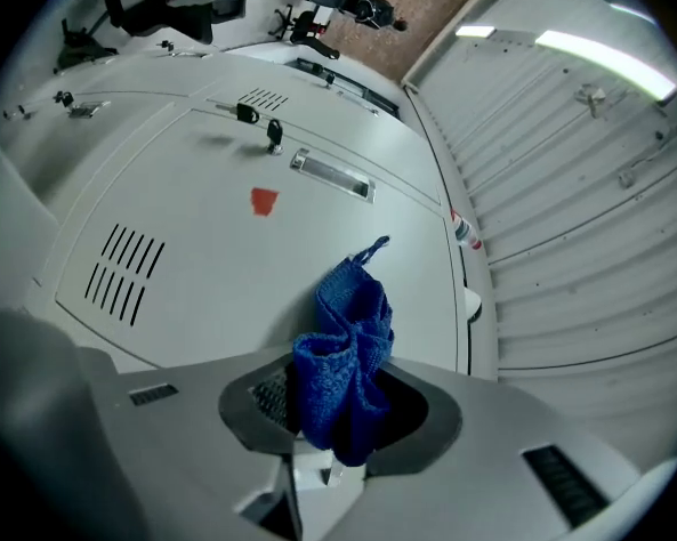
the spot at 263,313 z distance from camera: 4.6 in
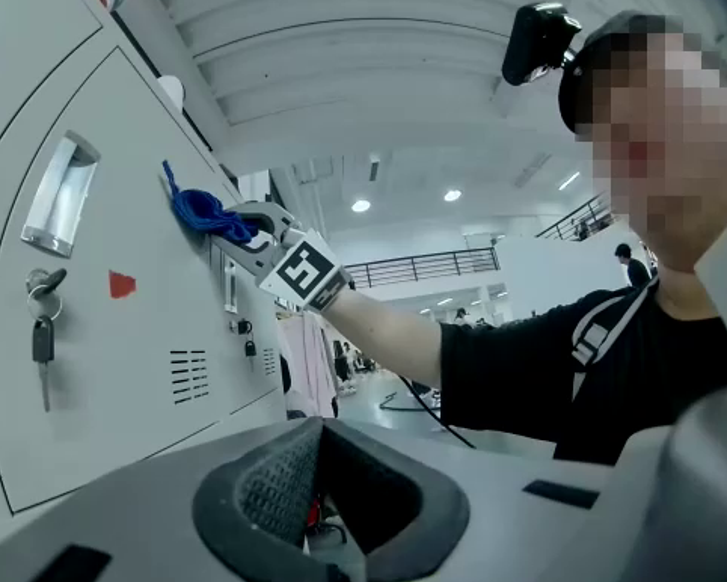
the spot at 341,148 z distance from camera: 52.6 in
